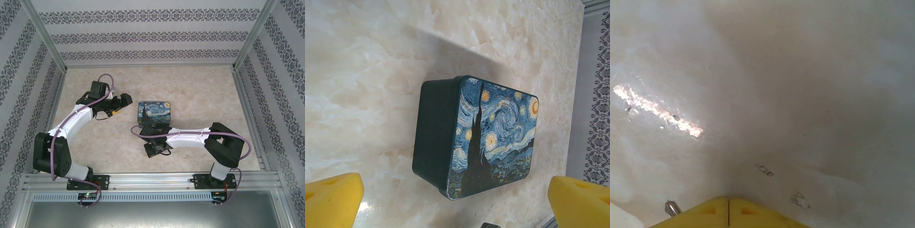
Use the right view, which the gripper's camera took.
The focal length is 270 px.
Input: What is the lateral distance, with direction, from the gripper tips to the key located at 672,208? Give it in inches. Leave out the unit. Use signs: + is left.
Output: 0.8
